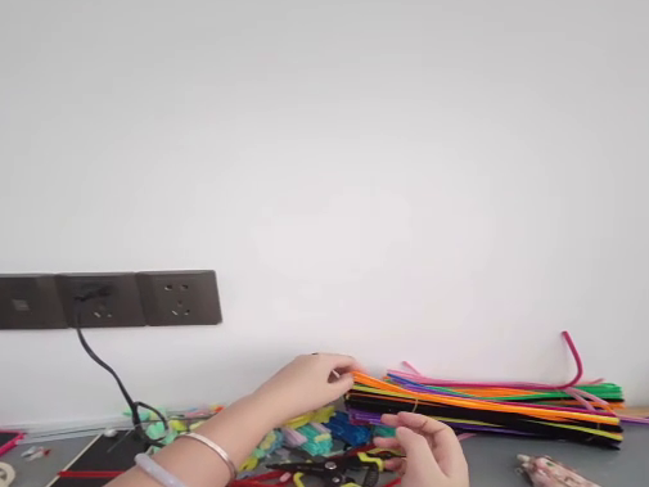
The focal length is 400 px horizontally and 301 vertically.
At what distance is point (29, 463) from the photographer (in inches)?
15.14

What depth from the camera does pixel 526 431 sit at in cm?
39.1

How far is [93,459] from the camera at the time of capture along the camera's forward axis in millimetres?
383

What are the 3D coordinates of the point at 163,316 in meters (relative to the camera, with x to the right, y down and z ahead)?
(-0.186, 0.112, 0.442)

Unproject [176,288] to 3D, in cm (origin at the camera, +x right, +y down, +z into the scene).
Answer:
(-16.3, 6.7, 43.1)

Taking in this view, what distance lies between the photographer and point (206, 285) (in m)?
0.438

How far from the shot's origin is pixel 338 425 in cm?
40.5

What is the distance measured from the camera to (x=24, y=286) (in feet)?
1.396

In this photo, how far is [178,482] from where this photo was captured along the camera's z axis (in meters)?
0.211

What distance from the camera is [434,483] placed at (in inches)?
9.11

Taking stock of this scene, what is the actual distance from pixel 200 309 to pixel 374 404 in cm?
23.7

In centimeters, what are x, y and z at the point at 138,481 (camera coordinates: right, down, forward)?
(-11.3, 18.9, 20.3)

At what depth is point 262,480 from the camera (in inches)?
13.23
